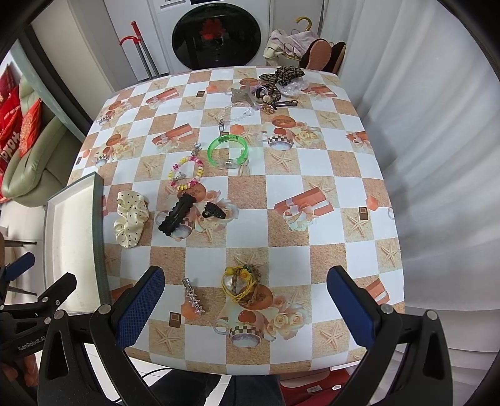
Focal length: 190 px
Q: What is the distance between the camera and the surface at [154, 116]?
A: 404 mm
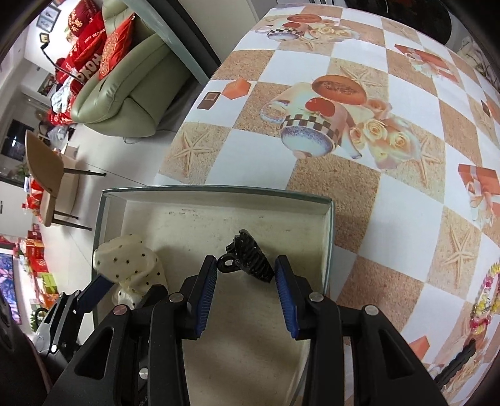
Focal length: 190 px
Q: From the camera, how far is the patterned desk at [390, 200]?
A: 109 mm
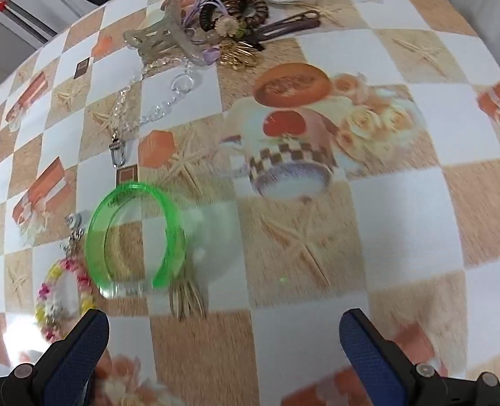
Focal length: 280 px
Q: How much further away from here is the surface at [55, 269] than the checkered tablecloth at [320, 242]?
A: 27 mm
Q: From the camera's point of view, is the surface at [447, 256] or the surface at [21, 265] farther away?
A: the surface at [21, 265]
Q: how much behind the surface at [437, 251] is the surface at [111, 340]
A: 25 mm
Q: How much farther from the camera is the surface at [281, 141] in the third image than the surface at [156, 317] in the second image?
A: 103 mm
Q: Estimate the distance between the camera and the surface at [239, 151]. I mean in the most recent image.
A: 170 mm
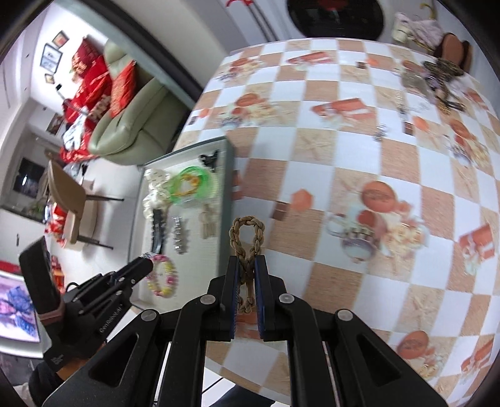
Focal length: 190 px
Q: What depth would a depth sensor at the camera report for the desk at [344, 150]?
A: 233 mm
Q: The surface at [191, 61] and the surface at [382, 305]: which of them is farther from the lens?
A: the surface at [191, 61]
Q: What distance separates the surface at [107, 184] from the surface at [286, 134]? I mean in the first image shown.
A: 404 mm
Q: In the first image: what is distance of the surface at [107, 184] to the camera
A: 345 mm
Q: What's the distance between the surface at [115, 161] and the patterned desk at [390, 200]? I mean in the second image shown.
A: 1527 mm
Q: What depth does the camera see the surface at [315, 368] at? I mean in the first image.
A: 217 mm
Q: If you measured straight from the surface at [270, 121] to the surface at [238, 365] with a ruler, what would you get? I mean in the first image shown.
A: 461 mm
